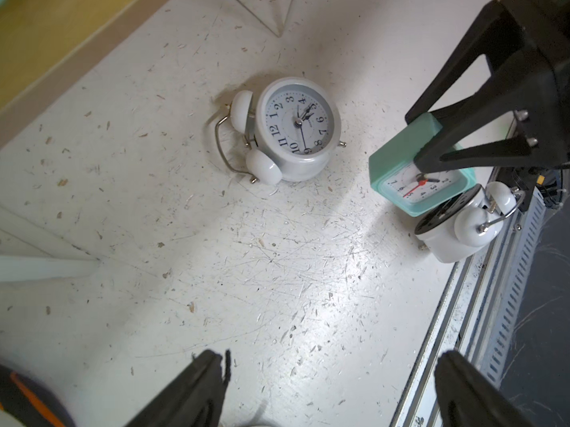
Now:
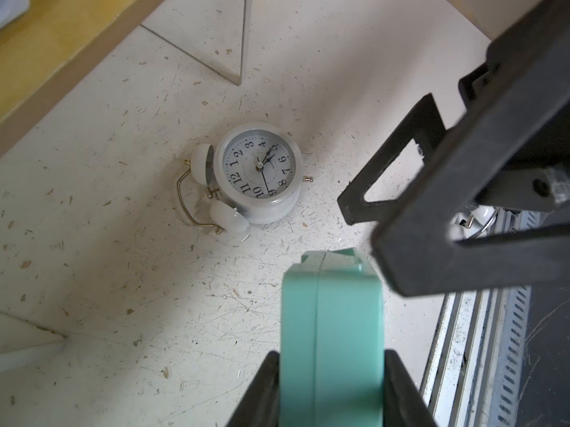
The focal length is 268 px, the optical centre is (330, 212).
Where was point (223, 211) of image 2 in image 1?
[260, 161]
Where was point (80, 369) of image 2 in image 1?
[111, 291]
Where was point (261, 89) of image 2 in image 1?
[300, 45]
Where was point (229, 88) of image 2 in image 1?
[269, 38]
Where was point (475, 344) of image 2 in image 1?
[470, 324]
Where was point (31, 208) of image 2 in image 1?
[69, 127]
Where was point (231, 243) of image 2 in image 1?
[260, 195]
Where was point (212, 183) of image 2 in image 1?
[251, 132]
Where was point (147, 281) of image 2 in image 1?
[178, 218]
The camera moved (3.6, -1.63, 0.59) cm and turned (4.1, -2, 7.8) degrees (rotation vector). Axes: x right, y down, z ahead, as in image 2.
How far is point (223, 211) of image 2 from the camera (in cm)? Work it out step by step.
Match in image 1: (260, 161)
Lens distortion: small
Corrected for the turn = (260, 161) rotated by (-4.1, 2, -7.8) degrees = (266, 190)
Parallax in x = 266 - 223 = 43 px
Pixels from centre = 266 - 330 = -64 px
Depth = (focal length * move right - pixels from centre * move ahead) / parallax = (268 * 3.6 - (-64) * 0.59) / 43 = (964.8 - (-37.76)) / 43 = 1002.56 / 43 = 23.3 cm
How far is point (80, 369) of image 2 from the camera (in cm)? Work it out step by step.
Match in image 1: (111, 291)
Lens distortion: small, but non-square pixels can throw off triangulation
Depth by eye ~ 19.7 cm
